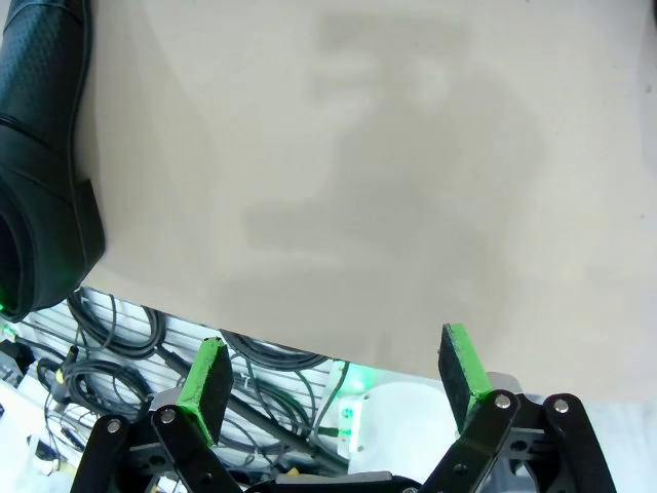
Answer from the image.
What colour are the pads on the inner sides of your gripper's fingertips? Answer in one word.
Green
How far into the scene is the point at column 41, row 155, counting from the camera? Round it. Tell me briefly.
Around 18 centimetres.
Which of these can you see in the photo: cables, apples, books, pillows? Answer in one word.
Cables
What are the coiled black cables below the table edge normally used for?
Carrying power or data
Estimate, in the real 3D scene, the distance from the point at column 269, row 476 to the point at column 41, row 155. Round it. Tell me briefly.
Roughly 71 centimetres.
